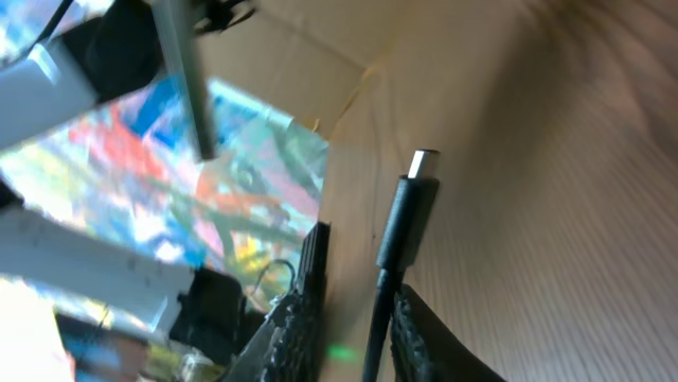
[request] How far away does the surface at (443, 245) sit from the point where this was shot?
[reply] It's roughly 282 millimeters from the lens.
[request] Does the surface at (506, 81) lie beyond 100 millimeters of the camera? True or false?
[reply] True
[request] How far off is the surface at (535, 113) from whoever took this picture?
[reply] Estimated at 249 millimeters.
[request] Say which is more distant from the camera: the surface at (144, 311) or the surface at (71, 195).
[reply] The surface at (71, 195) sits farther back.
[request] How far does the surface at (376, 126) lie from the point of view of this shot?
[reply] Depth: 562 millimeters.
